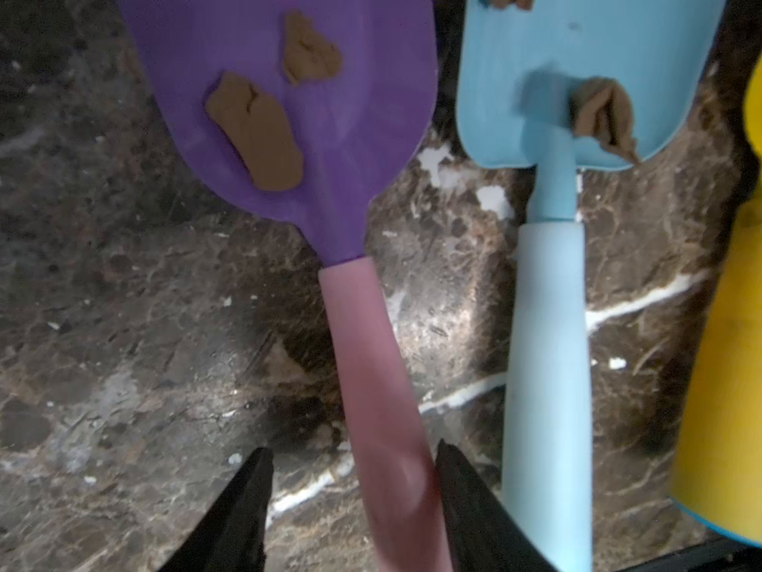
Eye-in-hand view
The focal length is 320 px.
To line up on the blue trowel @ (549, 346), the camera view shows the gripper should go up.
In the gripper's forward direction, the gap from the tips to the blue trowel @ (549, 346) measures 14 mm.
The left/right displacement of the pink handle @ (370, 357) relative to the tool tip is 5 mm right.
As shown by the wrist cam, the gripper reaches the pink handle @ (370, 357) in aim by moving up.
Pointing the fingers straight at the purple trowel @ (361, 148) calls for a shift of 3 mm right and 77 mm up.
